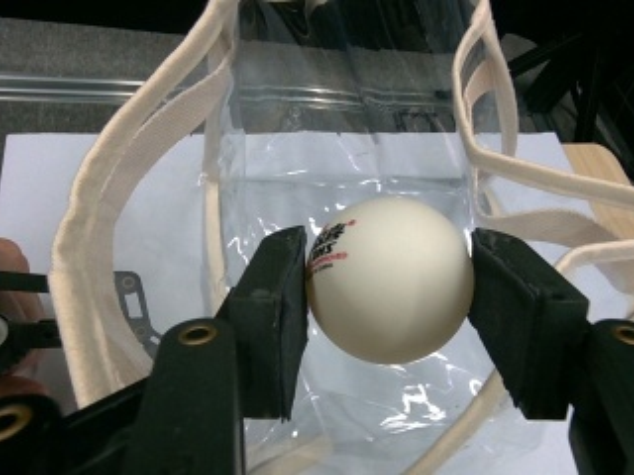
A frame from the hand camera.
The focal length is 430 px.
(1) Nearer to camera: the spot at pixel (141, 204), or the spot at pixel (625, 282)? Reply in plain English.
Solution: That's the spot at pixel (625, 282).
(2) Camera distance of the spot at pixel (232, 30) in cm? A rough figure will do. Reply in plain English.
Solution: Around 17 cm.
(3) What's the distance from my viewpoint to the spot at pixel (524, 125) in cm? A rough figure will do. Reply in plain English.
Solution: It's roughly 138 cm from the lens.
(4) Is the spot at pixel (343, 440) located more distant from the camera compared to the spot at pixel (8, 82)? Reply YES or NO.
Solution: NO
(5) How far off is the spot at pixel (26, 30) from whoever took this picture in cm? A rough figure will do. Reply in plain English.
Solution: 126 cm, roughly.
